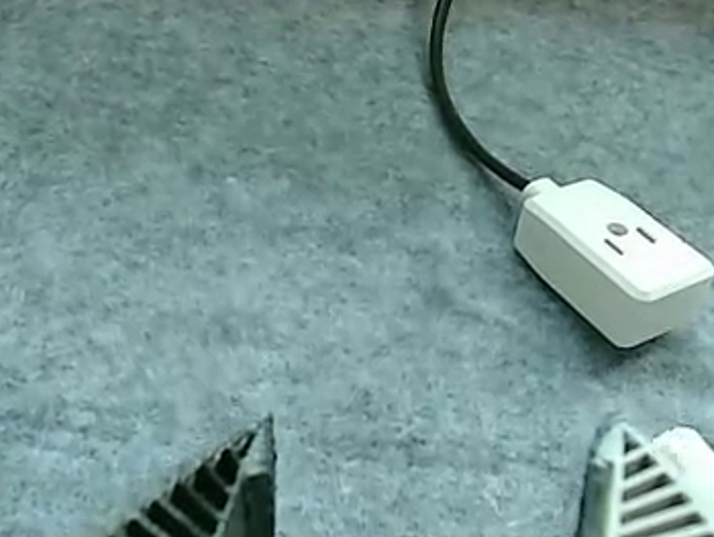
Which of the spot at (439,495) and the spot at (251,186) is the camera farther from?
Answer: The spot at (251,186) sits farther back.
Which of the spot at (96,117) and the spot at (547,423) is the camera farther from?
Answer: The spot at (96,117) sits farther back.
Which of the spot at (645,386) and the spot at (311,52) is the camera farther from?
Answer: The spot at (311,52) sits farther back.
